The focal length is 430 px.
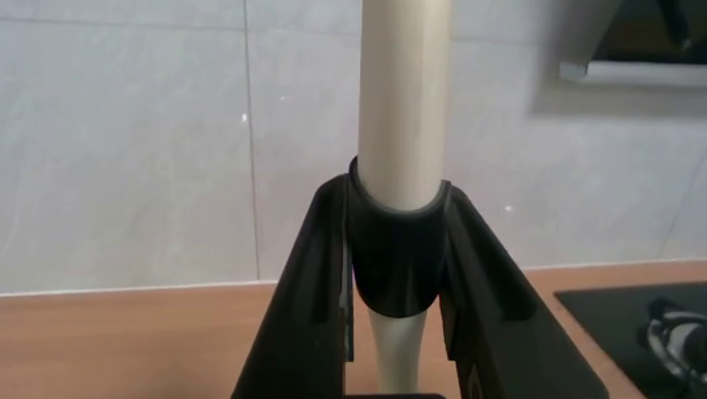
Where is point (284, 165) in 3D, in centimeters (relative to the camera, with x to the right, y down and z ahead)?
(-10.6, -5.1, 65.4)

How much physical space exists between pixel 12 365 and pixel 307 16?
1.847 feet

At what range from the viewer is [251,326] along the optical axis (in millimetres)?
612

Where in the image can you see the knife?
(402, 89)

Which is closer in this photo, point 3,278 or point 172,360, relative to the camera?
point 172,360

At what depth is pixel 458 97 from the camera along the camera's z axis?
65.0 cm

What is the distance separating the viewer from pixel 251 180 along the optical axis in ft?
2.154

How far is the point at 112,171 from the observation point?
61.1cm

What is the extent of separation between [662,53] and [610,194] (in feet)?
1.072

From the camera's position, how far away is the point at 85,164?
59.9cm

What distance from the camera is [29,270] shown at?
660mm

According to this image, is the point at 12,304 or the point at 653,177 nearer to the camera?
the point at 12,304

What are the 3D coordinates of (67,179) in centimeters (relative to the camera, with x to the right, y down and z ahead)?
(-40.3, -2.9, 60.5)

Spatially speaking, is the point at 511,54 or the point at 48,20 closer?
the point at 48,20

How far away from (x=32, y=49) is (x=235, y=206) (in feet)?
1.046

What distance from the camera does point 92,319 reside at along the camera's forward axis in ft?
1.931

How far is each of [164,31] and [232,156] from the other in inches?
7.22

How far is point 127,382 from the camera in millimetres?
502
